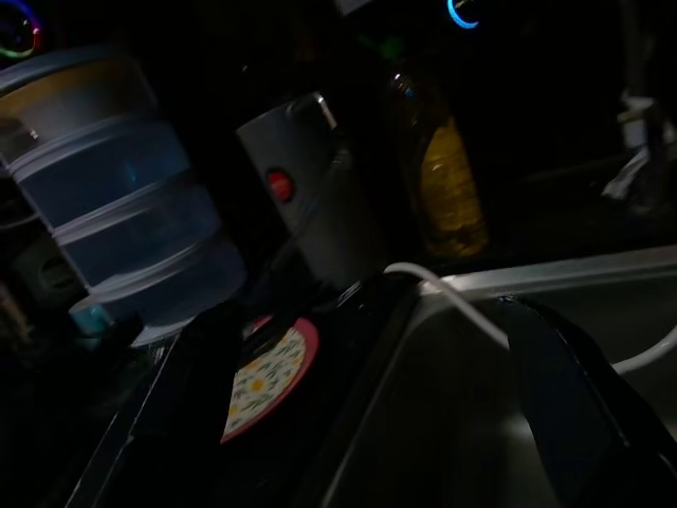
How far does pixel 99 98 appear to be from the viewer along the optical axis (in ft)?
1.813

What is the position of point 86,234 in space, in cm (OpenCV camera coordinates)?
(-33.8, -1.9, 57.3)

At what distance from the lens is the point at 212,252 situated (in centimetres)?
63.9

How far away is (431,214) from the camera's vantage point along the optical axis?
0.516 m

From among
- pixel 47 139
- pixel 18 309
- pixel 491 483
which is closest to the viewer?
pixel 491 483

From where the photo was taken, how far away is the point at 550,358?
0.283 ft

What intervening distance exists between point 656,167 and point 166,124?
592 mm

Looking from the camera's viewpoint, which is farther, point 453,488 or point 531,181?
point 531,181

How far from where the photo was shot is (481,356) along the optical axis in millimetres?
460

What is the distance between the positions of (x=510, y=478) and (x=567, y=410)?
1.492 feet

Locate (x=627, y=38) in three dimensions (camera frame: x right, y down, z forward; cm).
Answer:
(25.2, -18.2, 36.7)

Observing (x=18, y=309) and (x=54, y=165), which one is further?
(x=18, y=309)

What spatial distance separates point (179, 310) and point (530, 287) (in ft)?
1.536

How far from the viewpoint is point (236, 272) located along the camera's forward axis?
0.676m

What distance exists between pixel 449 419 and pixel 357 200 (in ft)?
0.881

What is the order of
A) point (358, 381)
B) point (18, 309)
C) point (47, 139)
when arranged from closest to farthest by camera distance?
point (358, 381) → point (47, 139) → point (18, 309)

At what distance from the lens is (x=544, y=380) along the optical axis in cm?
8.8

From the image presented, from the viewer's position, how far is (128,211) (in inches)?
22.79

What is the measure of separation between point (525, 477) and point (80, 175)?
64.5 cm

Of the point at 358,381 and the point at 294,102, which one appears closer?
the point at 358,381

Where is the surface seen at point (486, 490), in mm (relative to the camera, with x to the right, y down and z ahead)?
(158, 255, 445)

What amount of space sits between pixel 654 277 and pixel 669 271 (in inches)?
0.48

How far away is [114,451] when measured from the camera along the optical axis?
0.062 metres
